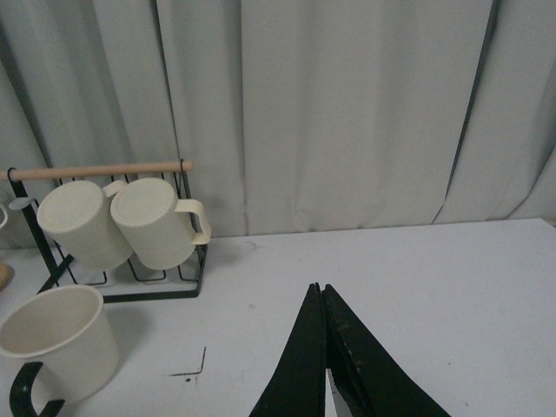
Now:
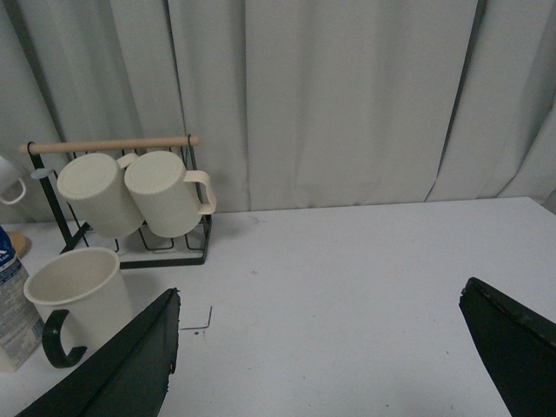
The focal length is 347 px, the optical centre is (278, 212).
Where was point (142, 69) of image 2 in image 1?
[132, 90]
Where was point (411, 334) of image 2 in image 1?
[425, 381]
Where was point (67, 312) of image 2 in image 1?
[40, 365]
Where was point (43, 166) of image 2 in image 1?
[25, 194]
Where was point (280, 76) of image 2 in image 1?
[279, 95]
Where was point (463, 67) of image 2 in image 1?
[473, 85]
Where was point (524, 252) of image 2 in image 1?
[542, 281]
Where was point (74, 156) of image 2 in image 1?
[60, 182]
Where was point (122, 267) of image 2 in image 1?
[109, 301]
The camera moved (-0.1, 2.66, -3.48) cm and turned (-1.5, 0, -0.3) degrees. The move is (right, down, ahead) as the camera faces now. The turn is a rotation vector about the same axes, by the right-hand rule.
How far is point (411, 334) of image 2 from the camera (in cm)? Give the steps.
Same point in image 1: (425, 381)
Lens distortion: small
Without the rotation = (425, 381) rotated by (1.5, 0, 0.3) degrees = (422, 371)
Disparity in y = 371 − 334 = 37 px
Pixels from centre = 371 − 212 = 159 px
Depth = (focal length × move down − pixels from centre × move ahead) ÷ disparity = (347 × 2.66 − 159 × (-3.48)) ÷ 37 = (923.02 − (-553.32)) ÷ 37 = 1476.34 ÷ 37 = 39.9 cm
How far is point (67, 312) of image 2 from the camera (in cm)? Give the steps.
Same point in image 1: (40, 365)
Lens distortion: small
Without the rotation = (40, 365) rotated by (1.5, 0, 0.3) degrees = (42, 353)
Disparity in y = 353 − 312 = 41 px
Pixels from centre = 353 − 212 = 141 px
Depth = (focal length × move down − pixels from centre × move ahead) ÷ disparity = (347 × 2.66 − 141 × (-3.48)) ÷ 41 = (923.02 − (-490.68)) ÷ 41 = 1413.7 ÷ 41 = 34.5 cm
